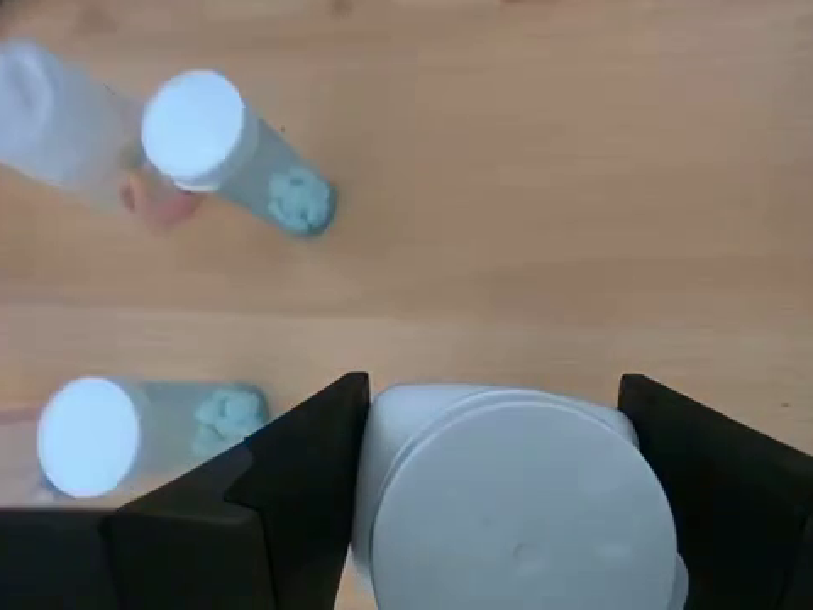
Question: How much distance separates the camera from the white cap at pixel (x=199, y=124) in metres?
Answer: 0.127 m

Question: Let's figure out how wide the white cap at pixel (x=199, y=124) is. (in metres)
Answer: 0.026 m

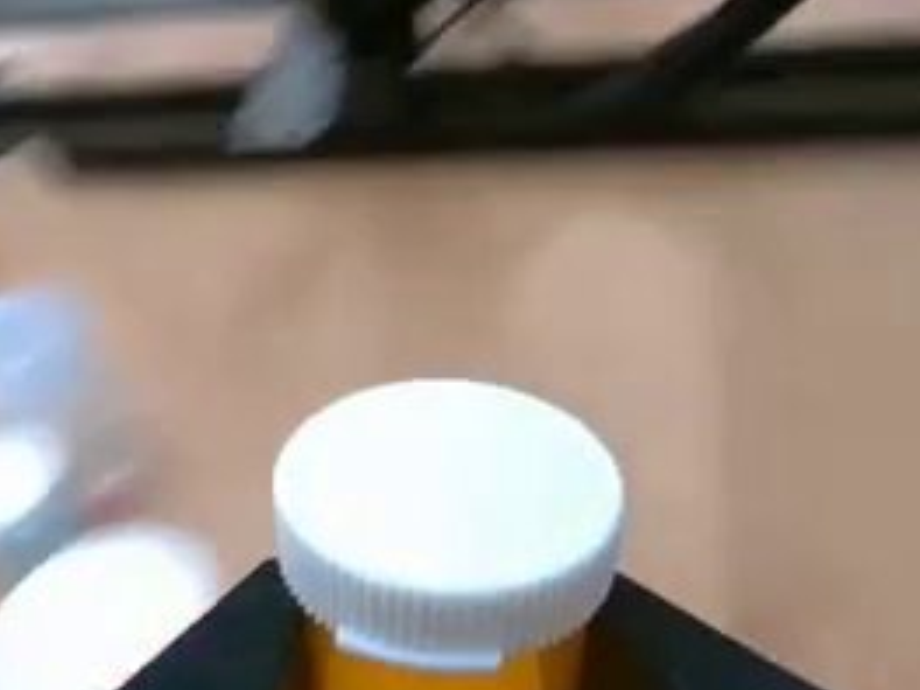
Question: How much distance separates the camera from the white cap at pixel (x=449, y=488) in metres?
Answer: 0.088 m

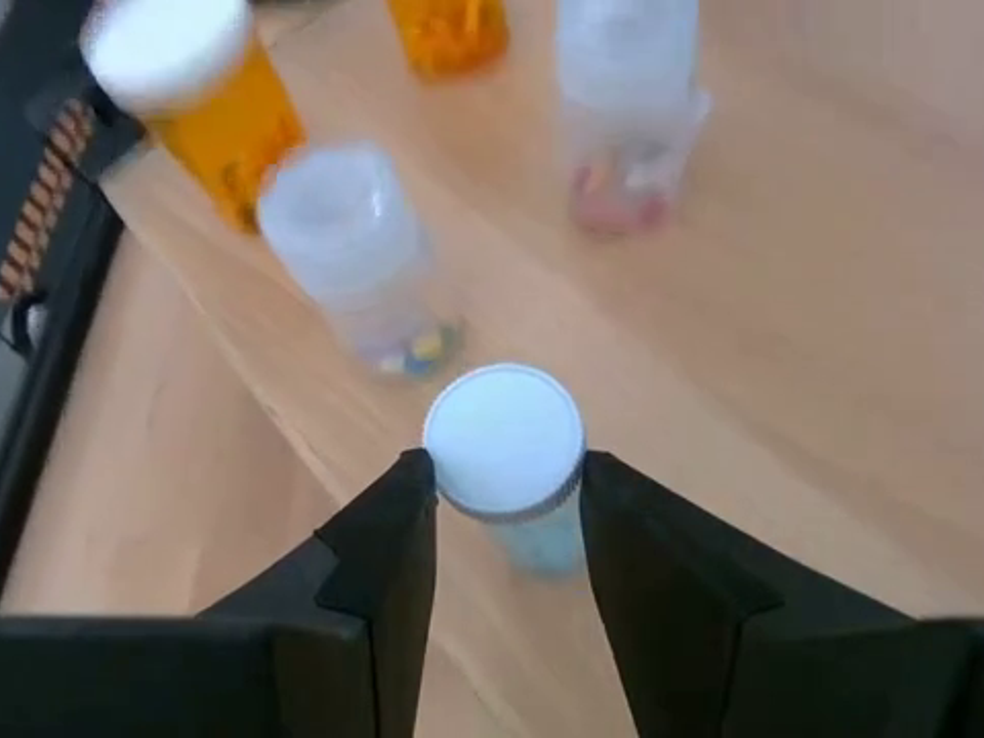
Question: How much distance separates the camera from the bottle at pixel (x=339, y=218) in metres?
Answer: 0.138 m

